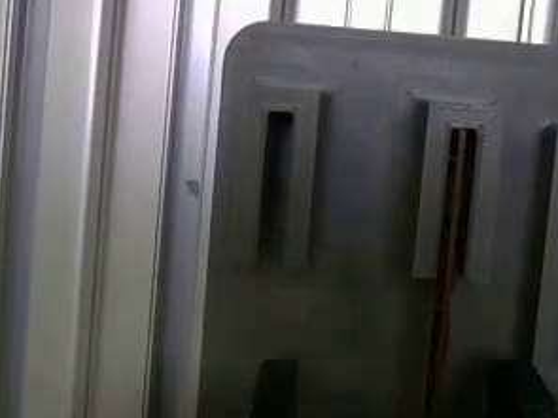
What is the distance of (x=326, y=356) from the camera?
0.17 m

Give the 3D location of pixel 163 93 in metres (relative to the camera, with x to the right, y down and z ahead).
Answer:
(-0.027, -0.027, 0.174)

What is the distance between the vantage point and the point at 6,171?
0.18m

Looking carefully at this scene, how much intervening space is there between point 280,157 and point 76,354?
71mm

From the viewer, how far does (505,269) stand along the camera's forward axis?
0.16m

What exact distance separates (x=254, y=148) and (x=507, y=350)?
7.0 centimetres

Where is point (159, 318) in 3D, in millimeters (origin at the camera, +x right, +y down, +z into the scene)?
(-28, 26, 181)

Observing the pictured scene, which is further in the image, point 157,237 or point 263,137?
point 157,237

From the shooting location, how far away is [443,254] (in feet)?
0.51

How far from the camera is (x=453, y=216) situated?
153mm

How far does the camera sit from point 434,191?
0.501ft

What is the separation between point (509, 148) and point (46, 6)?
0.364 feet

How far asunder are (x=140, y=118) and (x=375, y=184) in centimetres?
5.7

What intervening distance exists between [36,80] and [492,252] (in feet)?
0.37

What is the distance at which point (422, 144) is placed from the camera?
0.510ft

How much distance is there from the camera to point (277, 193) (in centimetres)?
16.1

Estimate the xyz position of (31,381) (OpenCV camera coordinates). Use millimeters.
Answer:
(-59, 41, 187)

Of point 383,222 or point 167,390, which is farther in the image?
point 167,390

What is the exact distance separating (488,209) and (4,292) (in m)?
0.12

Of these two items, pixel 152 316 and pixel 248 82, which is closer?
pixel 248 82

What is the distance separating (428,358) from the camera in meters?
0.16
